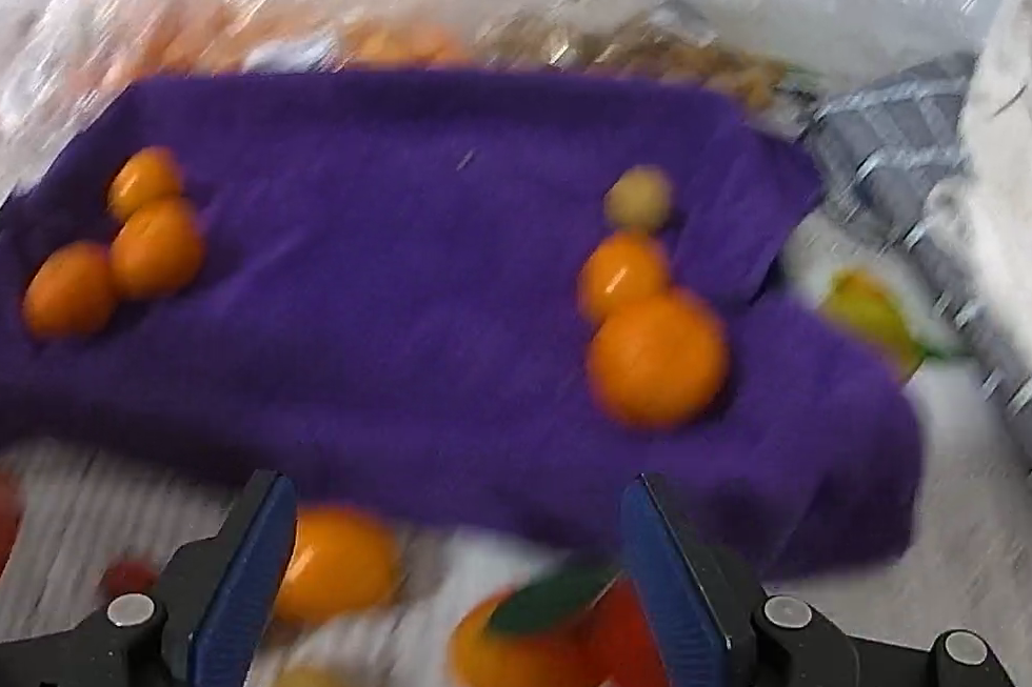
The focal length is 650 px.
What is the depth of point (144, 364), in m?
0.23
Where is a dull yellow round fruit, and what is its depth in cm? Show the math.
Location: (641, 198)
Endpoints: (609, 192), (672, 204)
Apparent span = √((672 - 609)² + (204 - 192)²) = 64 px
True span ≈ 2.6 cm
Depth = focal length × true span / apparent span = 650 × 2.6 / 64 = 26.4 cm
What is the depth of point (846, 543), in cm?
16.6
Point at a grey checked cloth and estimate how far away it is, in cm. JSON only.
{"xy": [887, 141], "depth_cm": 25.4}
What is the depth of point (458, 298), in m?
0.25
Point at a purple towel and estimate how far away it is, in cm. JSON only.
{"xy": [378, 336], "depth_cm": 23.6}
